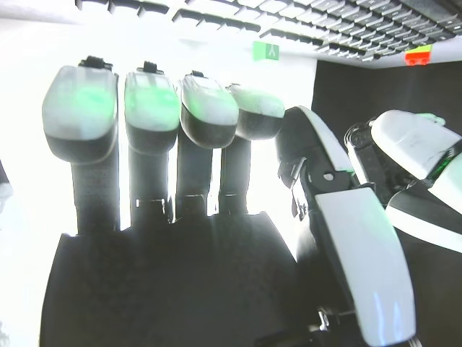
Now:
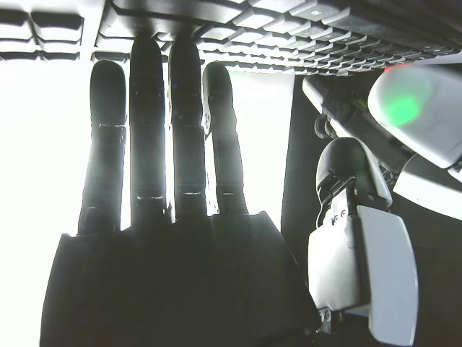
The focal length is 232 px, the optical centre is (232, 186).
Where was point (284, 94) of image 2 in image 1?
[305, 87]
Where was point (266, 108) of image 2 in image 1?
[288, 99]
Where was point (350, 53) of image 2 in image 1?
[381, 28]
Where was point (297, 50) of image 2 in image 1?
[340, 19]
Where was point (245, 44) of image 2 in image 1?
[303, 8]
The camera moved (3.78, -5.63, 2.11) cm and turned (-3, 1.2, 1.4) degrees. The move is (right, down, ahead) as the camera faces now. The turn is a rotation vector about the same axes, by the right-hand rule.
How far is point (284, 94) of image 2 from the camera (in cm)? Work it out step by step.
Match in image 1: (305, 87)
Lens distortion: small
Without the rotation = (305, 87) rotated by (3, -1.2, -1.4) degrees = (299, 71)
Disparity in y = 71 - 94 = -23 px
Pixels from centre = 71 - 186 = -115 px
Depth = (focal length * move down - pixels from centre * move ahead) / disparity = (232 * (-5.63) - (-115) * 2.11) / (-23) = (-1306.16 - (-242.65)) / (-23) = -1063.51 / (-23) = 46.2 cm
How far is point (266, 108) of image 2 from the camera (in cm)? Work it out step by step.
Match in image 1: (288, 99)
Lens distortion: small
Without the rotation = (288, 99) rotated by (3, -1.2, -1.4) degrees = (282, 84)
Disparity in y = 84 - 108 = -24 px
Pixels from centre = 84 - 186 = -102 px
Depth = (focal length * move down - pixels from centre * move ahead) / disparity = (232 * (-5.63) - (-102) * 2.11) / (-24) = (-1306.16 - (-215.22)) / (-24) = -1090.94 / (-24) = 45.5 cm
